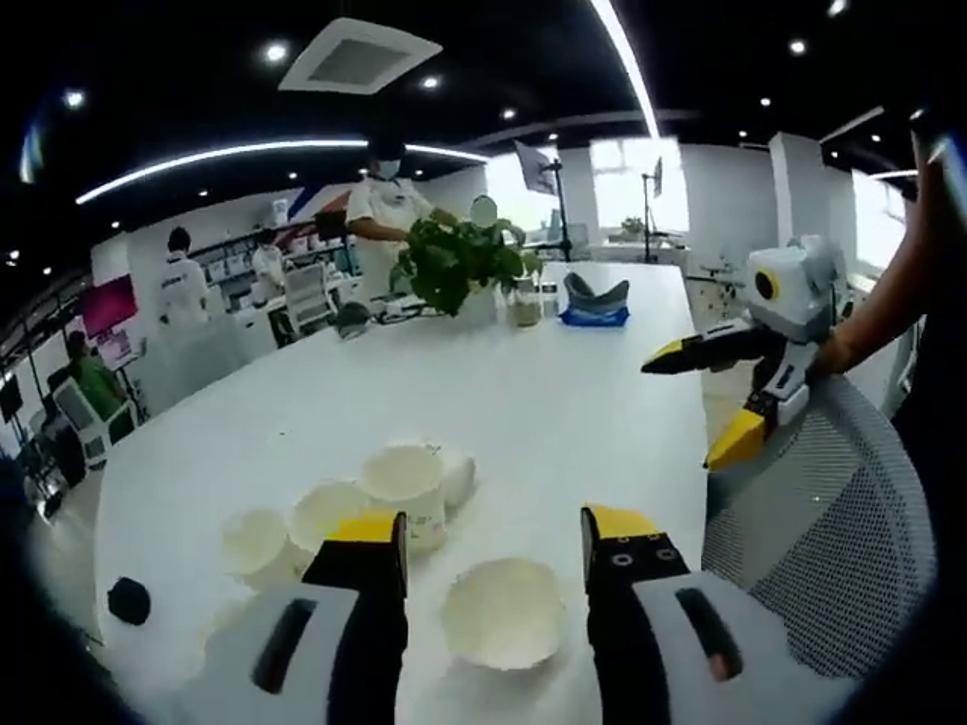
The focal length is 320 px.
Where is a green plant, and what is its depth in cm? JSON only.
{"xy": [447, 263], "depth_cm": 71.3}
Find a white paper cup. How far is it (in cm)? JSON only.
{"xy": [334, 502], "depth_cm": 22.2}
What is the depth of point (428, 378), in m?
0.611
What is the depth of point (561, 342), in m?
0.701
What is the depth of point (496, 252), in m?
0.764
